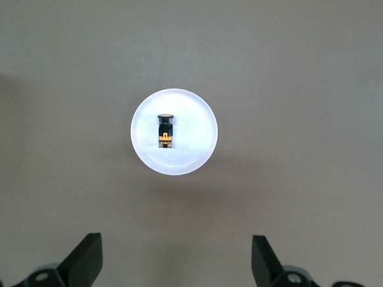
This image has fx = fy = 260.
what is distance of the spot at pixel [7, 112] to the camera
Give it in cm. approximately 55.0cm
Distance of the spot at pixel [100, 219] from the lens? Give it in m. approximately 0.589m
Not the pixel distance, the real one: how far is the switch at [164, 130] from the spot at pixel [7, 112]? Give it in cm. approximately 34.4cm
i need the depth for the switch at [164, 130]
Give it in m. approximately 0.525m
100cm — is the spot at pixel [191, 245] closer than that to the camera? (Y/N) Y
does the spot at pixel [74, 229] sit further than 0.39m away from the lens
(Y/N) Y
